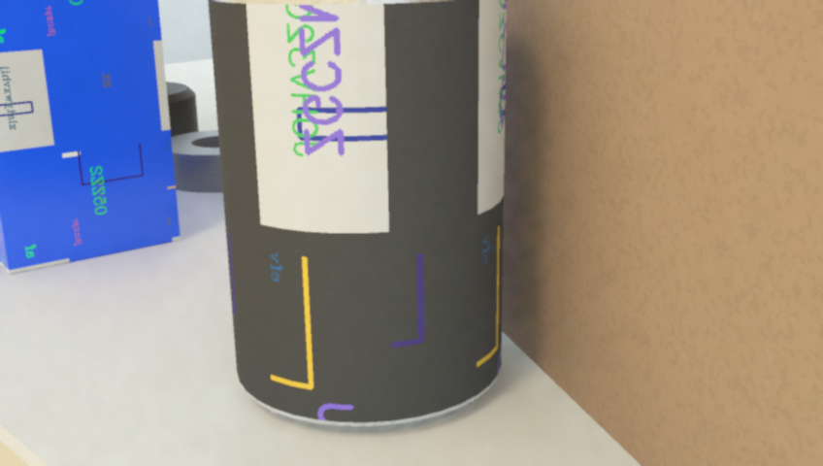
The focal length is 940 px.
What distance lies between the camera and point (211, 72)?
89.1 centimetres

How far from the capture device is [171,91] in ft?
1.802

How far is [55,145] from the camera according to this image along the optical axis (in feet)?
1.155

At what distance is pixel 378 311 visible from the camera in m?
0.223

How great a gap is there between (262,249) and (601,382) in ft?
0.295

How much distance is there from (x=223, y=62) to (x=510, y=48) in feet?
0.283

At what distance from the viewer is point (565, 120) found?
0.785 ft

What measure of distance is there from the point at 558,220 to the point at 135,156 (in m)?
0.193

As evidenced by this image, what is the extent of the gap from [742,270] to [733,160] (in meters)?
0.020

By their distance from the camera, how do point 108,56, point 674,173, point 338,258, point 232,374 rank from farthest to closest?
point 108,56 → point 232,374 → point 338,258 → point 674,173

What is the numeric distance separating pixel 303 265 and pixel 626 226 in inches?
2.97

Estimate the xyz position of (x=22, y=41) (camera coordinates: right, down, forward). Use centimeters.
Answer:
(-13.9, -6.8, 33.7)

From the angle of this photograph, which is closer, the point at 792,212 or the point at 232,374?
the point at 792,212

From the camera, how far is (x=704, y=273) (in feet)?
0.617

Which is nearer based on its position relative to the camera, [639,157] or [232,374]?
[639,157]

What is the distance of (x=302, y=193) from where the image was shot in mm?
217

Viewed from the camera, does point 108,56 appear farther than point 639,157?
Yes

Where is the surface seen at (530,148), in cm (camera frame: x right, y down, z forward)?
(3.3, -2.4, 26.2)

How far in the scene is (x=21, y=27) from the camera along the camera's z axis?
13.21 inches

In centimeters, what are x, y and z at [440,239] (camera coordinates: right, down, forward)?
(0.7, 0.1, 22.3)

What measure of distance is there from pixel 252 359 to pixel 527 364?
81 mm

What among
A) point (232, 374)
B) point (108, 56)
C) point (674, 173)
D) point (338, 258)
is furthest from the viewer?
point (108, 56)

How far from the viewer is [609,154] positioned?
8.63 inches
